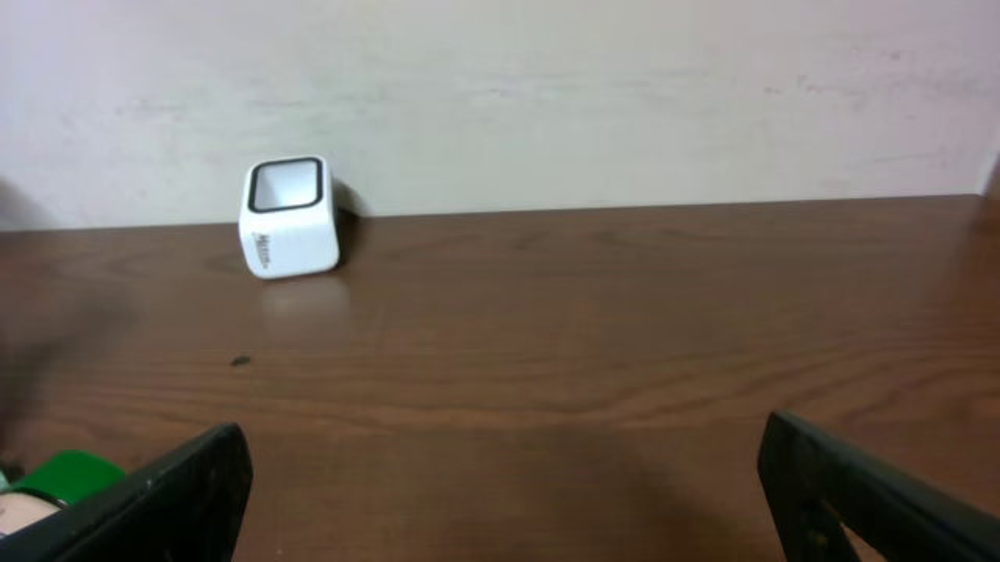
Operator: Checking alignment with the small white box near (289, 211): does the arm go left or right?
Robot: Left
Operator: find the forward offset of the small white box from the fingertips along the gripper's pointing direction
I need it in mm. Roughly is fine.
Robot: Roughly 382 mm
